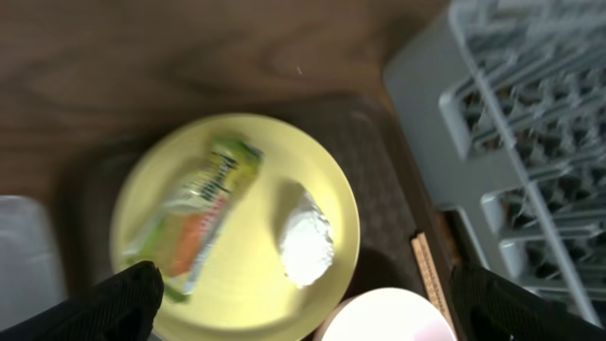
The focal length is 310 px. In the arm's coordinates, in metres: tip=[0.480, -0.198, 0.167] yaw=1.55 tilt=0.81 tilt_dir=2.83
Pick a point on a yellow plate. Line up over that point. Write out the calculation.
Yellow plate: pixel (247, 306)
Spot straight below the gripper: (243, 272)
Offset right in the image ≈ 0.005 m
Offset up in the image ≈ -0.025 m
Image right, in the arm's axes = (cos(yaw), sin(yaw)) = (cos(1.55), sin(1.55)) = (0.021, 1.000)
Image up, in the arm's axes = (-sin(yaw), cos(yaw)) = (-1.000, 0.021)
Move = offset right × image right + offset up × image up = 0.005 × (0.021, 1.000) + (-0.025) × (-1.000, 0.021) = (0.025, 0.004) m
Goal = tip + move = (0.480, -0.198) + (0.025, 0.004) = (0.505, -0.194) m
Distance to move = √(0.025² + 0.004²) = 0.025 m
Already lined up (within 0.02 m)? 0.025 ≥ 0.02, so no
